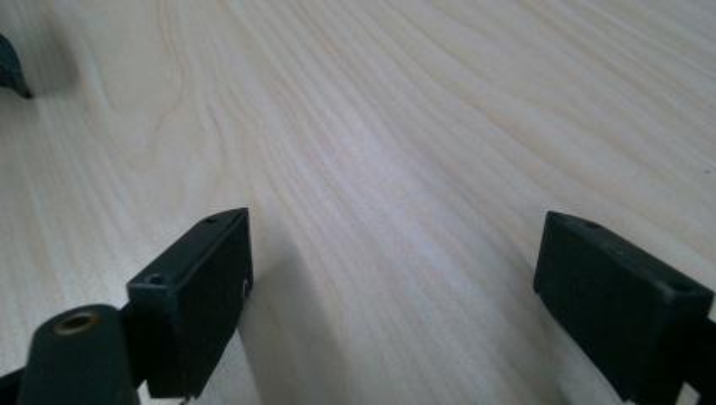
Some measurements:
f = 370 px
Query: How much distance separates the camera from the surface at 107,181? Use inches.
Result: 4.7in.
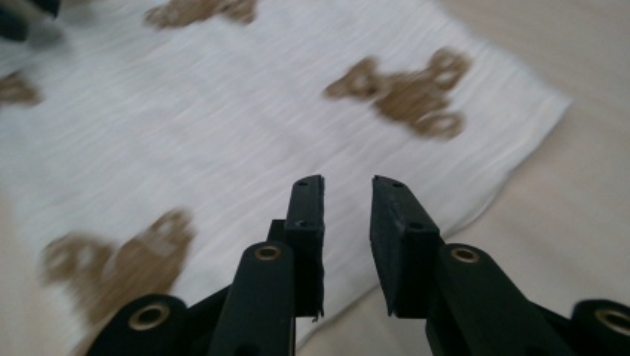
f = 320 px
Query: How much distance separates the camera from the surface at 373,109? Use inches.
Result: 7.1in.
